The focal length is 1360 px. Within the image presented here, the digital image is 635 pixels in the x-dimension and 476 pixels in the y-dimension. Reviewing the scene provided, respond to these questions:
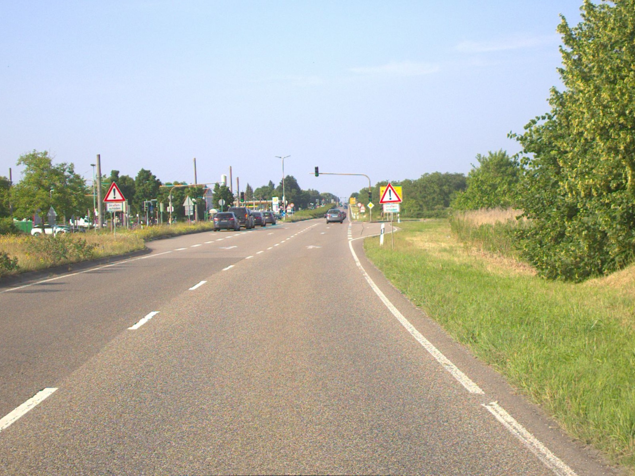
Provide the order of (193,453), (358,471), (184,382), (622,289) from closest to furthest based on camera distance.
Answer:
(358,471) → (193,453) → (184,382) → (622,289)

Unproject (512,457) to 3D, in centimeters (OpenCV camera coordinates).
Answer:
(121, 136, 851)

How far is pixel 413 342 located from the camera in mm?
15468

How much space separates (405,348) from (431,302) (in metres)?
6.34

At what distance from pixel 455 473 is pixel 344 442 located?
109cm

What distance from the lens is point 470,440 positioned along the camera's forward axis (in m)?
9.10

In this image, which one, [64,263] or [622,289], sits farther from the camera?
[64,263]

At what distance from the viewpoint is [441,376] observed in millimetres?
12426

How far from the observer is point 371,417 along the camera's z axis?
1002 centimetres

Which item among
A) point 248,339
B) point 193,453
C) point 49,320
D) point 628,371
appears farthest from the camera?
point 49,320

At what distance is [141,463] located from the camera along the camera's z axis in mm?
8164

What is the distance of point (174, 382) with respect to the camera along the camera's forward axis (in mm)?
11854

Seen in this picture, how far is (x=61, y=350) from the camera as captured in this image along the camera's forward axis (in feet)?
47.4

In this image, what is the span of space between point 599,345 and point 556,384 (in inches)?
77.9

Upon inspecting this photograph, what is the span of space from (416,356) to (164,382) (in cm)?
325

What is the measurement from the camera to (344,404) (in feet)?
34.7

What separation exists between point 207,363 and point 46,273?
18513 millimetres

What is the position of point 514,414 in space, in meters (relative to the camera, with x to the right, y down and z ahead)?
(1.48, 1.32, 10.23)

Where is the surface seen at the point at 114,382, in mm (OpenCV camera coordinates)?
(-1745, 1240, 11672)

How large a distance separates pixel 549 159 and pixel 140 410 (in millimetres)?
21259

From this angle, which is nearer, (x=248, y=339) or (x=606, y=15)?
(x=248, y=339)

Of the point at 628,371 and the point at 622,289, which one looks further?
the point at 622,289

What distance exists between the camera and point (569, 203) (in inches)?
1152
